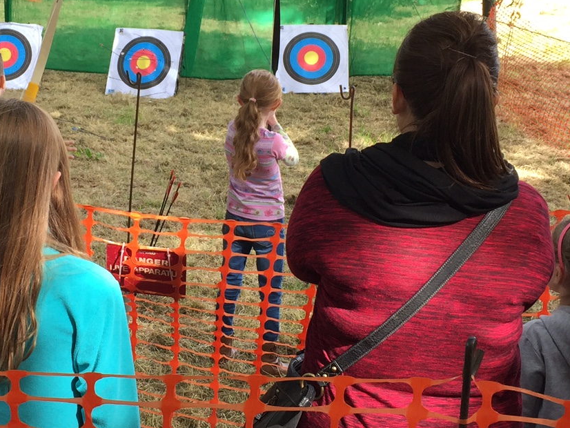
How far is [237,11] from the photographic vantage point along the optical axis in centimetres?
1075

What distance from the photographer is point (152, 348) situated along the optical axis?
14.6ft

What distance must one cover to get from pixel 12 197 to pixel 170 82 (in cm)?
847

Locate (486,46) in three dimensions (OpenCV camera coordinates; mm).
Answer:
(369, -311, 1912)

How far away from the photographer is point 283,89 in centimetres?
995

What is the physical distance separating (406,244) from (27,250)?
66 cm

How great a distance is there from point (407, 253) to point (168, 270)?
1.65 meters

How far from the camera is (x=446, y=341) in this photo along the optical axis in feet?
6.04

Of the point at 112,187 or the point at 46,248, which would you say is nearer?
the point at 46,248

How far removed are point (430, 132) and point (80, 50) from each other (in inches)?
370

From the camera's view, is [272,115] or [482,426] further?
[272,115]

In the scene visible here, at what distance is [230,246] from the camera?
4309 millimetres

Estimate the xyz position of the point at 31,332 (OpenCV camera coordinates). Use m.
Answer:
(-0.45, 0.21, 1.77)

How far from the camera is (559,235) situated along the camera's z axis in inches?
106

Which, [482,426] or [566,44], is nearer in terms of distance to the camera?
[482,426]

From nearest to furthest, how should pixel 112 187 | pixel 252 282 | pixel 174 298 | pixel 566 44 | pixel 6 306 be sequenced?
pixel 6 306, pixel 174 298, pixel 252 282, pixel 112 187, pixel 566 44

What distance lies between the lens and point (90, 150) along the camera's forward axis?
7.97 m

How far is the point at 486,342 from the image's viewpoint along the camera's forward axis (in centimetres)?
188

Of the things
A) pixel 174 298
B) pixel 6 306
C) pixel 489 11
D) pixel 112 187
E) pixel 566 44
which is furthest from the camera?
pixel 566 44

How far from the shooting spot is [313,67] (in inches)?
342

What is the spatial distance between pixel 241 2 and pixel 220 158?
3.16m

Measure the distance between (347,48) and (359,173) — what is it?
7.08 meters

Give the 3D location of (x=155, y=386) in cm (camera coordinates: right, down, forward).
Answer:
(-54, 72, 424)
